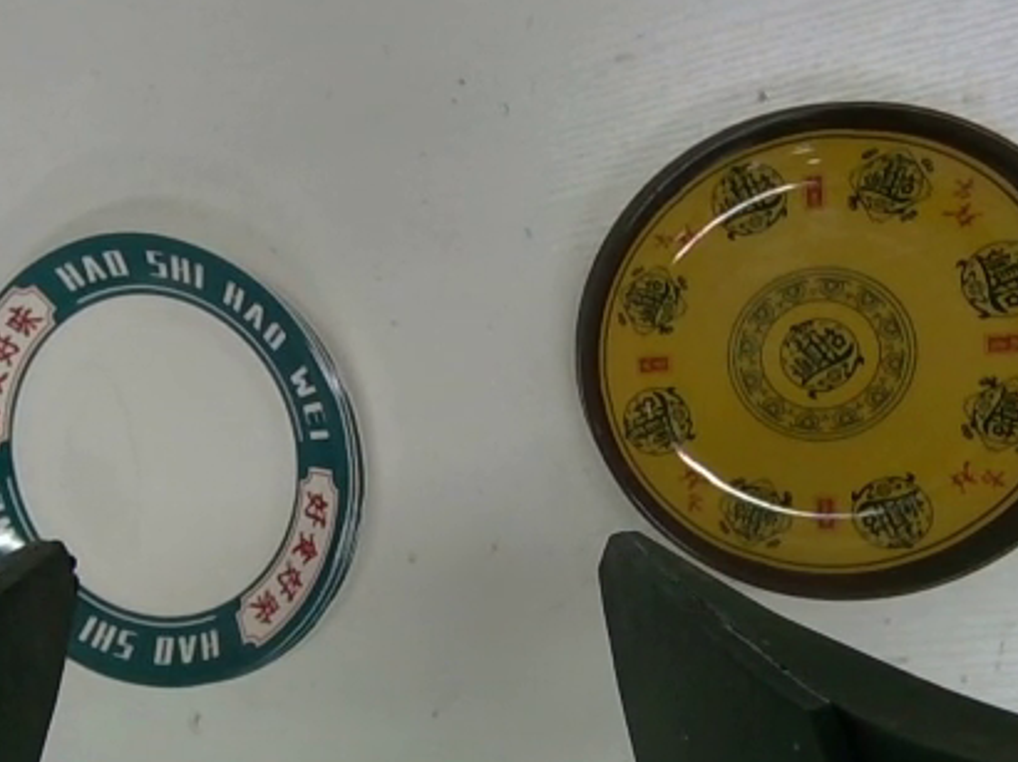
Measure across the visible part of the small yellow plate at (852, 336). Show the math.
Physical span ≈ 15.2 cm
Edges: (851, 105), (851, 596)
Span in pixels = 596 - 105 = 491 px
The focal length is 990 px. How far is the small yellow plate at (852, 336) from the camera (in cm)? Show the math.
Depth = focal length · physical span / span in pixels = 990 · 15.2 / 491 = 30.6 cm
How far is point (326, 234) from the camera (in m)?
0.373
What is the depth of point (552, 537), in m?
0.360
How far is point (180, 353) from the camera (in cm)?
38.3
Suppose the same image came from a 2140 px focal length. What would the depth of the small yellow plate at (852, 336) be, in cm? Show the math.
Depth = focal length · physical span / span in pixels = 2140 · 15.2 / 491 = 66.2 cm
